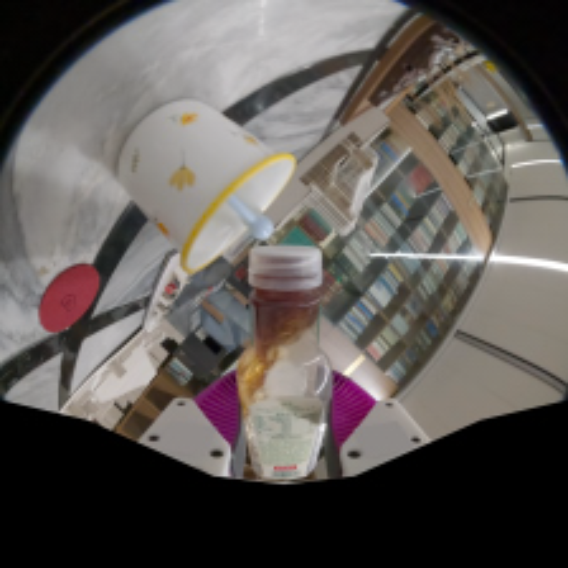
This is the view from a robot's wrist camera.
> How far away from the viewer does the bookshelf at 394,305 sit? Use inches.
88.5
